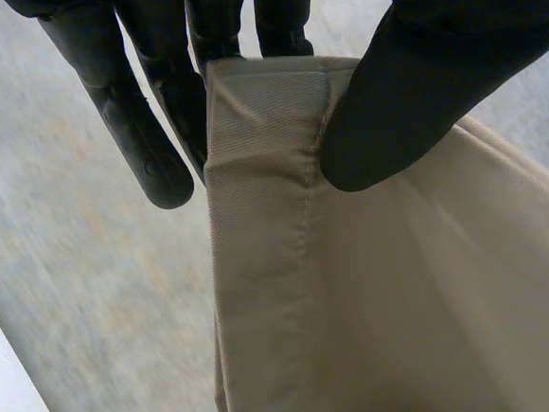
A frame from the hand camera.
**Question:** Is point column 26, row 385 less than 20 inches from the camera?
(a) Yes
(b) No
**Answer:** b

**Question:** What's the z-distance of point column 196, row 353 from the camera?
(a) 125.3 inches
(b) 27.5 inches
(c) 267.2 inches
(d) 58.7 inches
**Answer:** b

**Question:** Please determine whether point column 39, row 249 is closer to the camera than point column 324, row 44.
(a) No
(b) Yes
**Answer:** b

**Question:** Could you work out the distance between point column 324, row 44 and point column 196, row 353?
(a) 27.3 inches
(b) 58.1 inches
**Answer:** a

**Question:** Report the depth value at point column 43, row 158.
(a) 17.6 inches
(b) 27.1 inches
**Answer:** b

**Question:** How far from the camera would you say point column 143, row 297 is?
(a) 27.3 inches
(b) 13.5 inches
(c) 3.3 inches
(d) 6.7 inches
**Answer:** a

